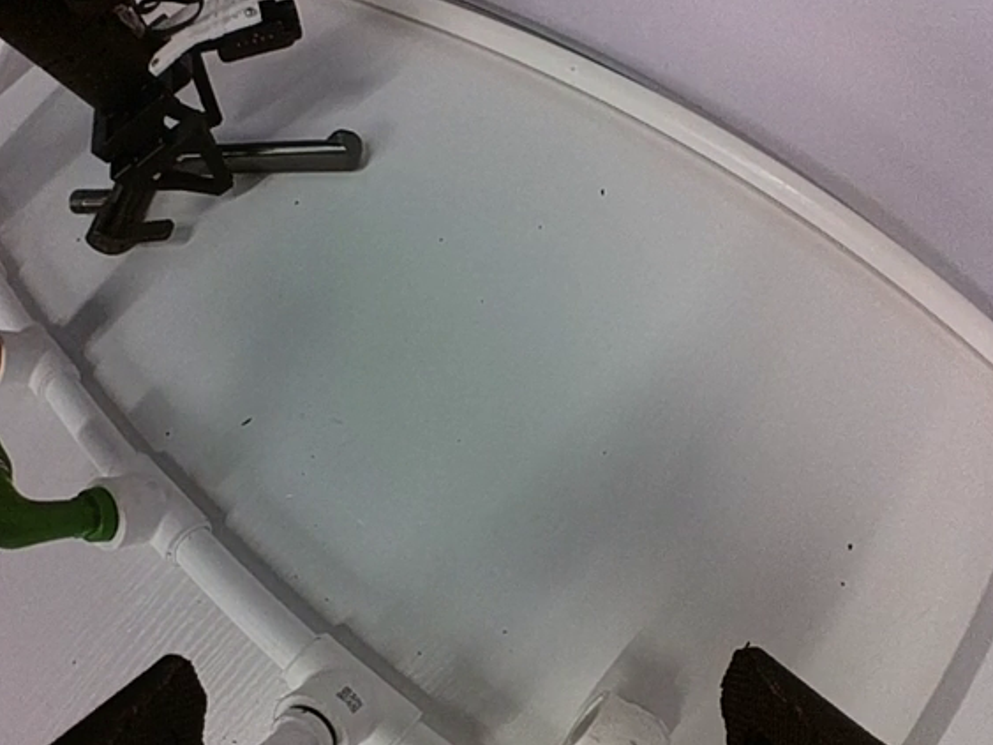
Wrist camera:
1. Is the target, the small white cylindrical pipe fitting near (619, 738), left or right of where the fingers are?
right
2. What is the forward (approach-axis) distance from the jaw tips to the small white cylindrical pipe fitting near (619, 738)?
7.0 centimeters
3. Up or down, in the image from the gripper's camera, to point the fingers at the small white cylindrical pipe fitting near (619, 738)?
down
